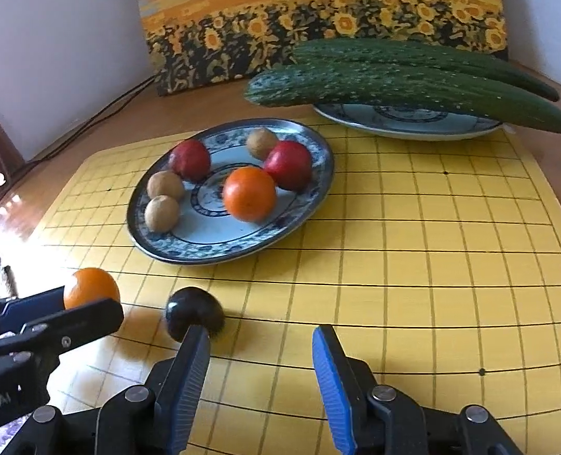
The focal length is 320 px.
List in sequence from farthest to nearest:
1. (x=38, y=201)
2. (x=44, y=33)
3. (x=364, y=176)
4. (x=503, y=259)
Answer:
1. (x=44, y=33)
2. (x=38, y=201)
3. (x=364, y=176)
4. (x=503, y=259)

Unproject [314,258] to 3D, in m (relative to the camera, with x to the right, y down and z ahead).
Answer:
(0.019, 0.017, 0.172)

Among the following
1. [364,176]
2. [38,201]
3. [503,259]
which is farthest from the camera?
[38,201]

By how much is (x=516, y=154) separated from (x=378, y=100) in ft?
0.398

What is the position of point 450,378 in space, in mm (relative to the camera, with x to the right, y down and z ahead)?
(75, 64, 113)

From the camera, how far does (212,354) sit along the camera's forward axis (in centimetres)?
14.4

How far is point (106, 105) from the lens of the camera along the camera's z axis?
1.552 ft

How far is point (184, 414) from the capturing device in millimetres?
73

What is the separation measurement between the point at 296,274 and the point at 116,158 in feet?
0.841

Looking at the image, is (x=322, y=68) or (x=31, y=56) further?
(x=31, y=56)

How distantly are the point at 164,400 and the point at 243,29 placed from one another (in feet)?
1.363

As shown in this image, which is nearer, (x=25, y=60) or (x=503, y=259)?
(x=503, y=259)

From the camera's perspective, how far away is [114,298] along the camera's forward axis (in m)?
0.150

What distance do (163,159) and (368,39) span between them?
0.228m

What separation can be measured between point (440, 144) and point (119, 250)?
0.253 metres

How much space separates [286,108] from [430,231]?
197mm

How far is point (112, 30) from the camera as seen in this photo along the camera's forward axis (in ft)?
1.319

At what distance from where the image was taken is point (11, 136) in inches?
15.80

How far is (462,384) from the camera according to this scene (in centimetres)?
11.0

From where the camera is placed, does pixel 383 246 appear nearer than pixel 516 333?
No

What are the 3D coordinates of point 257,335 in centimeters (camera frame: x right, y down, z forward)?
(-1.1, 5.2, 14.7)

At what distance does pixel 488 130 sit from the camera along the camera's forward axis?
0.178 meters

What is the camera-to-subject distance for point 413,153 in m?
0.216
